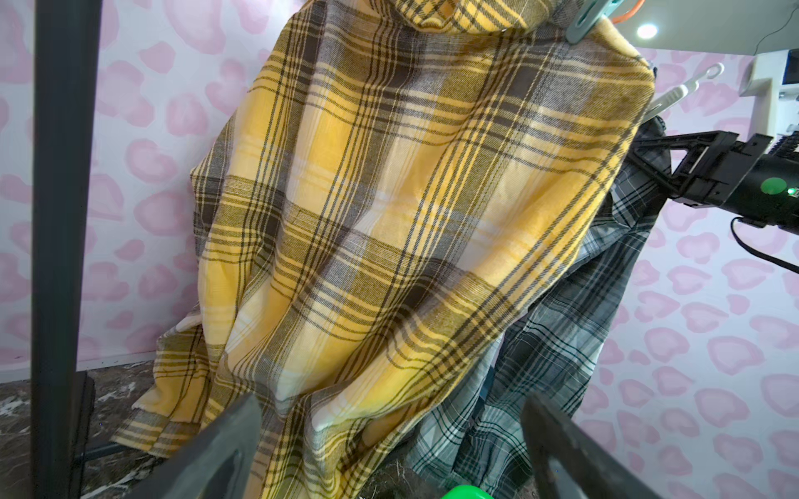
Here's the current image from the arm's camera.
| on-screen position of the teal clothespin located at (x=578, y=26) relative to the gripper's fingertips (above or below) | above |
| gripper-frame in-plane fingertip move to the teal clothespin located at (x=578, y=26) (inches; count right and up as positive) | (5.5, 5.2) |
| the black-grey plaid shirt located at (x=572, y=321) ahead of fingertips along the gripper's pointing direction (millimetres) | 233 |
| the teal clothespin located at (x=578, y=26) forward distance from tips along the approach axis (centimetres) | 19.3 |
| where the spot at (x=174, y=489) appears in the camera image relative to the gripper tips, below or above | below |
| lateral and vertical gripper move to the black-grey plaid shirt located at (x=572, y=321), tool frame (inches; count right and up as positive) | (9.8, -6.5) |
